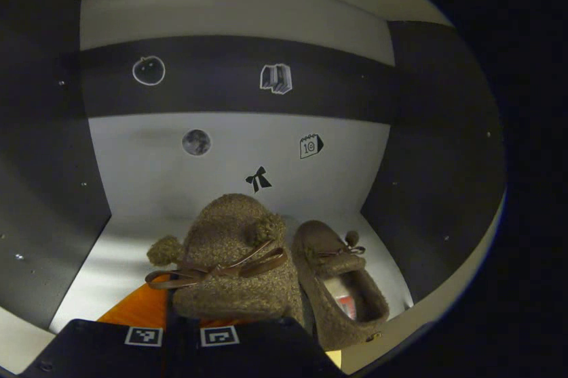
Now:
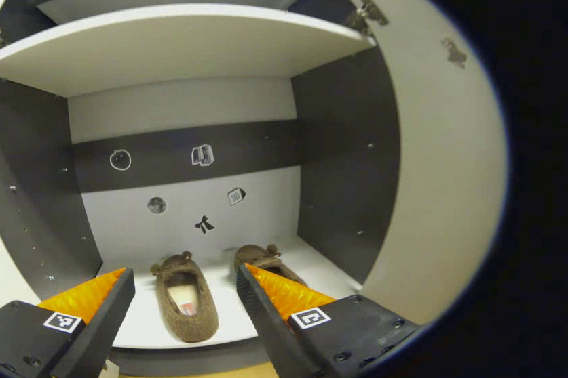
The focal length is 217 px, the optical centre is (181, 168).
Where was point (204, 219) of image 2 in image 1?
[260, 171]
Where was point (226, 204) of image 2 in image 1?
[296, 156]
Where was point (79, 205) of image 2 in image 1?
[82, 136]
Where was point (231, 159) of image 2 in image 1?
[314, 93]
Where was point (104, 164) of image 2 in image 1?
[123, 75]
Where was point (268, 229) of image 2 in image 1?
[337, 200]
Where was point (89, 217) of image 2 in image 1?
[97, 153]
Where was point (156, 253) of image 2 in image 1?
[186, 213]
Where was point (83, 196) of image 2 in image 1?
[91, 121]
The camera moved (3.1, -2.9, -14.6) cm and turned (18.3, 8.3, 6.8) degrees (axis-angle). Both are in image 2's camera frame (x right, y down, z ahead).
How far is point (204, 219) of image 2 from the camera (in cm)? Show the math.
Same point in image 1: (260, 171)
Lens distortion: too large to triangulate
Depth ≈ 45.1 cm
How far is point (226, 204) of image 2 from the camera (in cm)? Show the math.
Same point in image 1: (296, 156)
Lens distortion: too large to triangulate
Depth ≈ 44.9 cm
